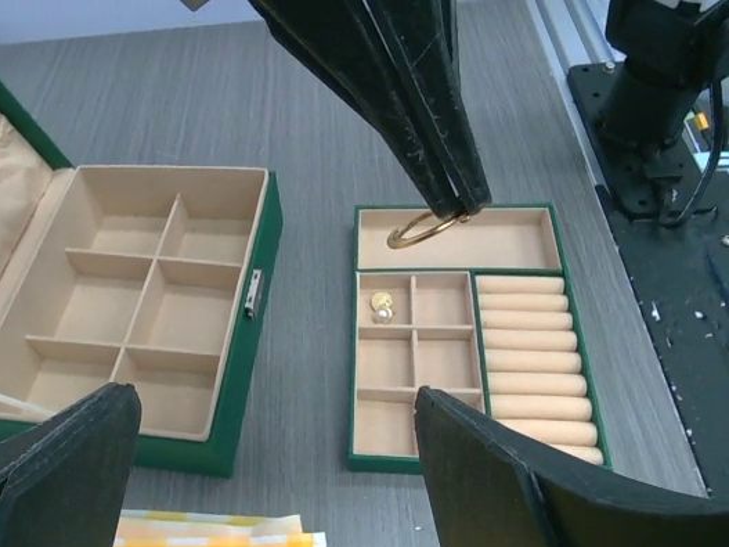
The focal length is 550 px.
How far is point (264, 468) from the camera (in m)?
0.359
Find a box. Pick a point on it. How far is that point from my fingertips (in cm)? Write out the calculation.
Where the fingertips would meet: pixel (275, 402), depth: about 14.9 cm
Box: pixel (484, 328), depth: about 37.6 cm
Ahead = object depth - fingertip depth = 37.6 - 14.9 = 22.7 cm
Right of the fingertips: about 14.0 cm
Down from the fingertips: about -2.3 cm
Total distance = sqrt(ahead^2 + right^2 + down^2) = sqrt(22.7^2 + 14.0^2 + (-2.3)^2) = 26.8 cm
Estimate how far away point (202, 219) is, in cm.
48.0
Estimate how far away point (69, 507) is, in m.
0.102
